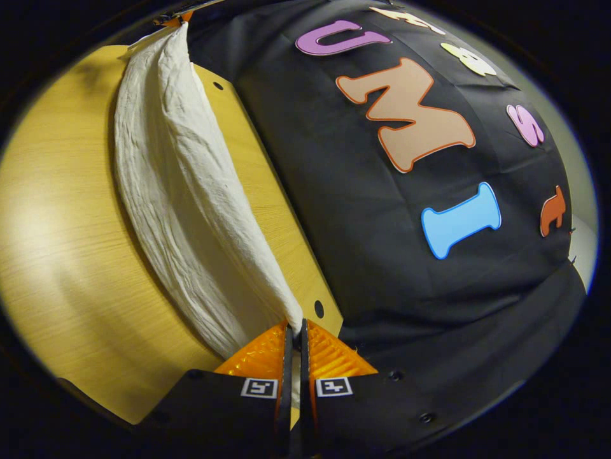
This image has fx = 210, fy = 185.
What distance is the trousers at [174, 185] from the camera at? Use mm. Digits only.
129
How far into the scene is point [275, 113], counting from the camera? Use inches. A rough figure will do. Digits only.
22
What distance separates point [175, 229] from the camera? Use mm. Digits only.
137
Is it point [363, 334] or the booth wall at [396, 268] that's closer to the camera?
booth wall at [396, 268]
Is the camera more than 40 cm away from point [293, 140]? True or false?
true
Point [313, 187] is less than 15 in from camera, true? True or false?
false
